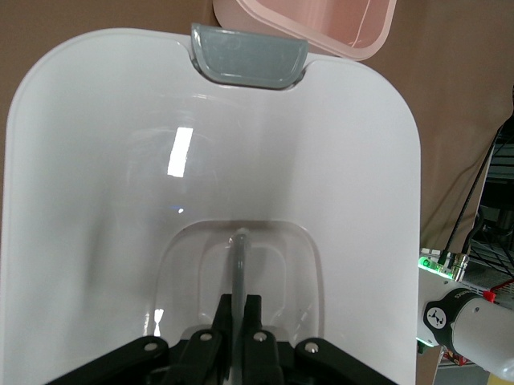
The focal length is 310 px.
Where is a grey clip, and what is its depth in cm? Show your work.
Pixel: (236, 58)
Opposite edges: (194, 51), (302, 68)
Span in the image = sqrt((302 - 194)^2 + (68 - 51)^2) = 109 px
Real span: about 5.6 cm
Distance from the camera = focal length * real span / span in the image = 310 * 5.6 / 109 = 15.9 cm
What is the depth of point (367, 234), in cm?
19.8
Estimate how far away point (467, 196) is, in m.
0.74
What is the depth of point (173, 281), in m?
0.18
